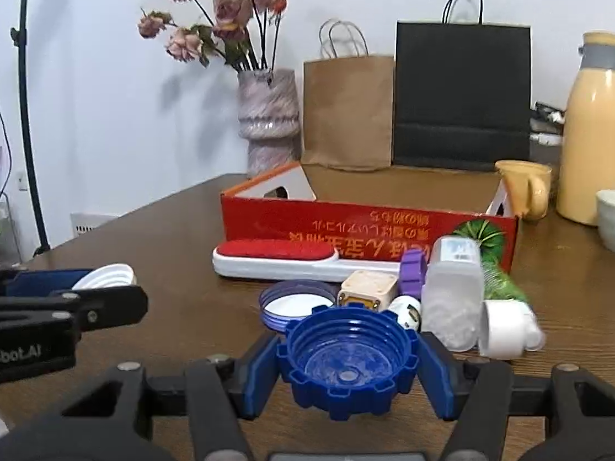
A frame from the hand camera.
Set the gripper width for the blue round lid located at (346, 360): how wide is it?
4.3 cm.
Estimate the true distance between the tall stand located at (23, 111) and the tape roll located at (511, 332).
110.2 cm.
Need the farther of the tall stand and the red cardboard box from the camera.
The tall stand.
